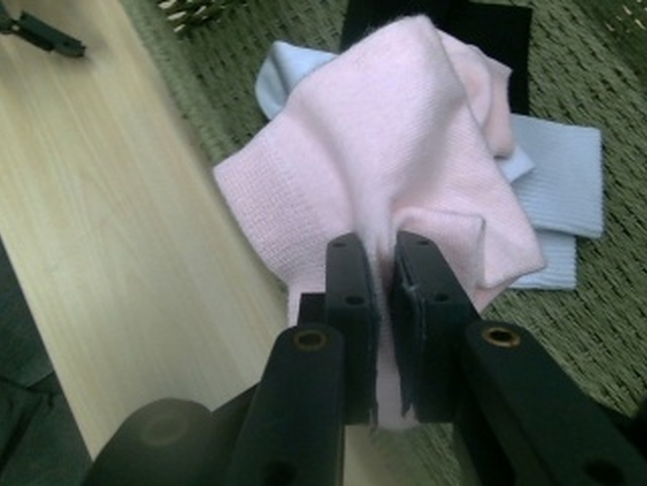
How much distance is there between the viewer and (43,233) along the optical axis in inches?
12.16

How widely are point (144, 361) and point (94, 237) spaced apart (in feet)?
0.299

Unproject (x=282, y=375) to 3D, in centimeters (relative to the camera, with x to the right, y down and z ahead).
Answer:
(-0.6, 1.9, 6.3)

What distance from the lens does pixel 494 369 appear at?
0.062 m

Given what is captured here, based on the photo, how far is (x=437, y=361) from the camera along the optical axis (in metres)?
0.078

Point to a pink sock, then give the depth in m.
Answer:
(397, 152), 0.114 m

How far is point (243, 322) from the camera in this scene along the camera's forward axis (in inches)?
11.00

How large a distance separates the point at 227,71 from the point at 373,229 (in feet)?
0.774

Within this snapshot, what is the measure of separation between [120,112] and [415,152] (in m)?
0.272

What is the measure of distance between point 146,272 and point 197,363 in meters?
0.069

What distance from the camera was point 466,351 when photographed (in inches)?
2.75

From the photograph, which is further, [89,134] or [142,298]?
[89,134]

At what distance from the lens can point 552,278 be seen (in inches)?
9.68

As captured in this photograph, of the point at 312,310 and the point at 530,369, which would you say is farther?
the point at 312,310

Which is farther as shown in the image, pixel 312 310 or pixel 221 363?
pixel 221 363

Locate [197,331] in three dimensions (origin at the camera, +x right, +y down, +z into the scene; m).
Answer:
(-0.080, 0.056, 0.283)

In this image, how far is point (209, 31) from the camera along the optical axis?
1.011 feet

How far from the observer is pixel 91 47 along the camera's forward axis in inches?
12.95
